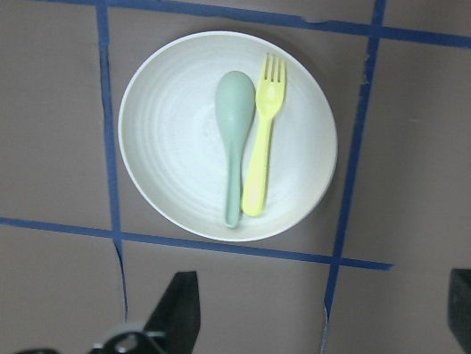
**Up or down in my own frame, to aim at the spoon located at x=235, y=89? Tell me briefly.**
In the picture, up.

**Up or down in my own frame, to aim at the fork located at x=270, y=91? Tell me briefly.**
In the picture, up.

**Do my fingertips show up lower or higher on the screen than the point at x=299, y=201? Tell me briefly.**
The fingertips are lower in the image.

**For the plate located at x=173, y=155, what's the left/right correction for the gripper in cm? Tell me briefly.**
From here, 13 cm to the left.

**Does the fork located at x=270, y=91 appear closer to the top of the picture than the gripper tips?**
Yes.

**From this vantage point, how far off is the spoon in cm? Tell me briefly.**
Estimated at 37 cm.

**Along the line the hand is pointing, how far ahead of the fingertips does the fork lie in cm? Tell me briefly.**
Approx. 23 cm.

